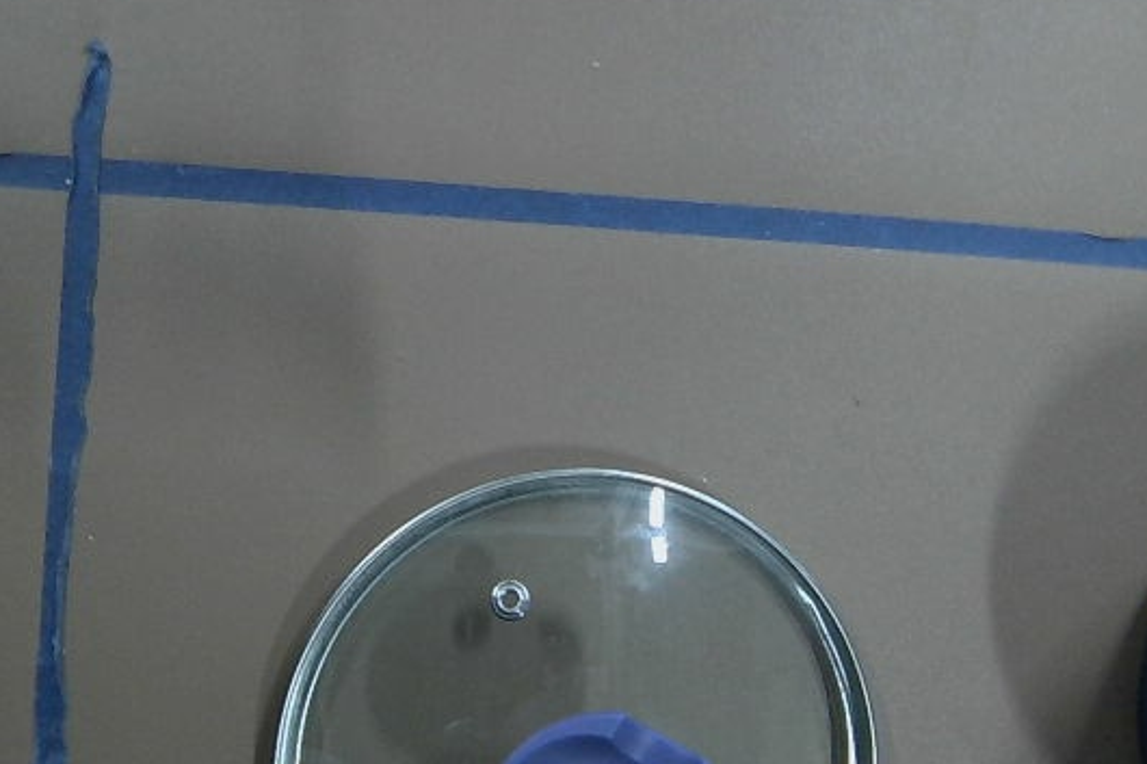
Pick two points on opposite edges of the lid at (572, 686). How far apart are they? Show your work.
Physical size ≈ 16.7 cm
Endpoints: (291, 686), (862, 686)
Size in pixels = 862 - 291 = 571 px
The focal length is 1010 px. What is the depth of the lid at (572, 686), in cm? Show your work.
Depth = focal length · physical size / size in pixels = 1010 · 16.7 / 571 = 29.5 cm
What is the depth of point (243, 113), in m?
0.289
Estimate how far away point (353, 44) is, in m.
0.291
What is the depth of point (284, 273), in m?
0.289
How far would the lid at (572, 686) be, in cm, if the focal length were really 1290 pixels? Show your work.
Depth = focal length · physical size / size in pixels = 1290 · 16.7 / 571 = 37.7 cm
